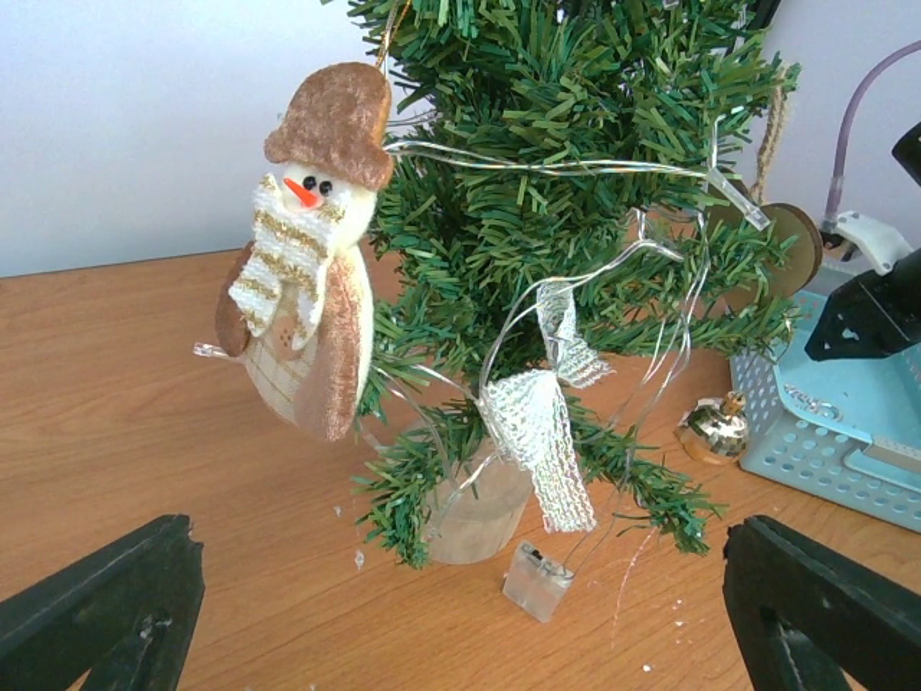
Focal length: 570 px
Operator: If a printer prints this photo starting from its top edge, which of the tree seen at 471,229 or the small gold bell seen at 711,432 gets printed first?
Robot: the tree
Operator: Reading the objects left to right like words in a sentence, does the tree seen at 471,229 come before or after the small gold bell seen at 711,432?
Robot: before
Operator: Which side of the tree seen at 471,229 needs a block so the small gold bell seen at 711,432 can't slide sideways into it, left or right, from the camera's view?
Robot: right
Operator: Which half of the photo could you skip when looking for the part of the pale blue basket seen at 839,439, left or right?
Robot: left
